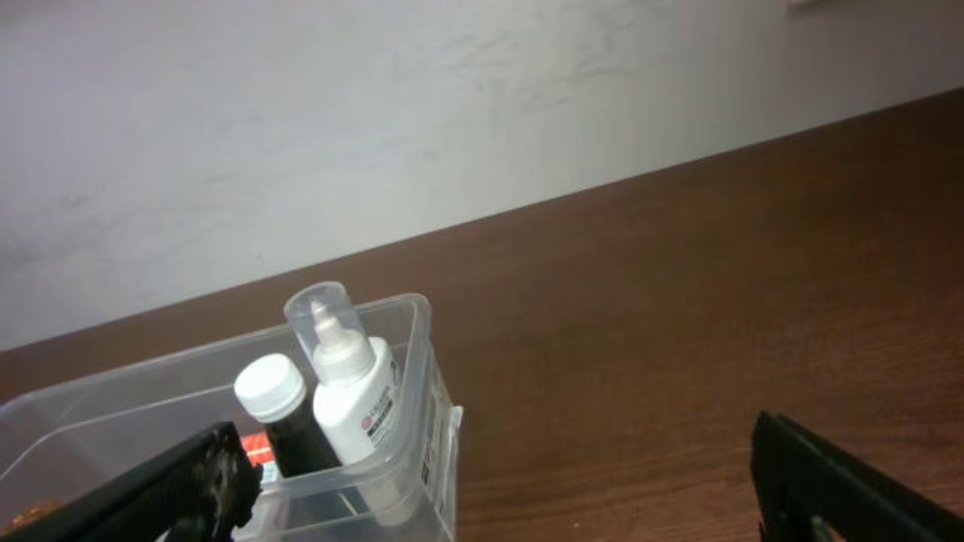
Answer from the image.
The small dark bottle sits 186 mm from the gripper's fingertips.
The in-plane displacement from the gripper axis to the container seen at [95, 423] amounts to 292 mm to the left and 189 mm down.
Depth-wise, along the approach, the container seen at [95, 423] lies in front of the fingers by 212 mm.
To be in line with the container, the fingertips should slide 292 mm to the left.
